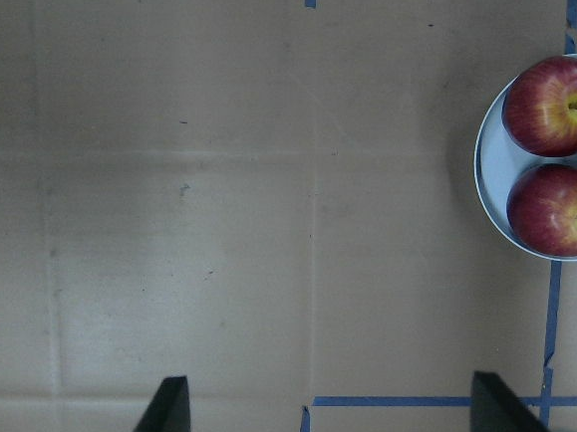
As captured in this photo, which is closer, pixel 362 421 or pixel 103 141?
pixel 103 141

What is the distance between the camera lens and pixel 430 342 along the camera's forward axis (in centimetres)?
44.2

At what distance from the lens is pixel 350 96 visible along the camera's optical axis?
417 millimetres

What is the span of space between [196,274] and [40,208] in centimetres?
15.7

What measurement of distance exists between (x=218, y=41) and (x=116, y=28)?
0.302ft

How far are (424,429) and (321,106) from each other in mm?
331

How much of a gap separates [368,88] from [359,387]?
11.25 inches

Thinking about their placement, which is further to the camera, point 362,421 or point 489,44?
point 362,421

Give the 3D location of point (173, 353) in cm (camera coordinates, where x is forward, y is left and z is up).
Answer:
(44.6, 11.0, -13.3)

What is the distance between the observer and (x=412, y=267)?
434 mm

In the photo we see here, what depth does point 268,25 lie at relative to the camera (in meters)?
0.41

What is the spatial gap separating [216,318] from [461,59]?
32.9 cm

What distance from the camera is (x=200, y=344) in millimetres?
445

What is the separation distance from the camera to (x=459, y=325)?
44.0 centimetres

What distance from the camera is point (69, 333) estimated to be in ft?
1.46

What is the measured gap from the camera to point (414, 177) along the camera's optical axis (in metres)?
0.42

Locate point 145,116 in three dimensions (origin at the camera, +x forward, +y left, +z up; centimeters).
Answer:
(42.1, 12.9, 9.0)

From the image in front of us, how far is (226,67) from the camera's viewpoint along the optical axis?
1.362 feet

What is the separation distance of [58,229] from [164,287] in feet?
0.37

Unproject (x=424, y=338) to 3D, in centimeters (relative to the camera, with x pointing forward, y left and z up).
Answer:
(44.2, -13.1, -11.9)
